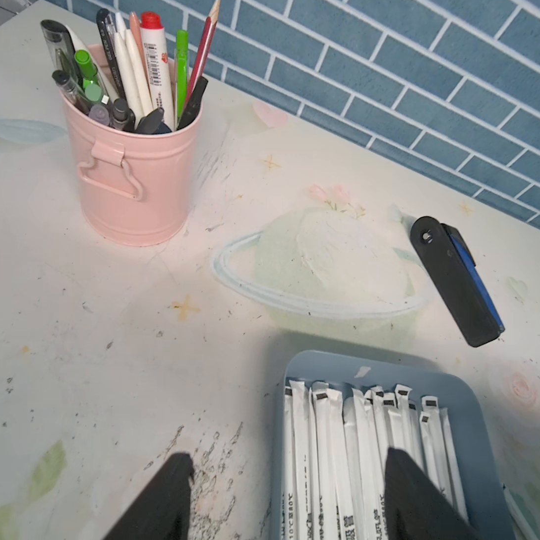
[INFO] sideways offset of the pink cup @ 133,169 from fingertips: Left 4.2 in
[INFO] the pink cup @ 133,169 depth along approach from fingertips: 6.8 in
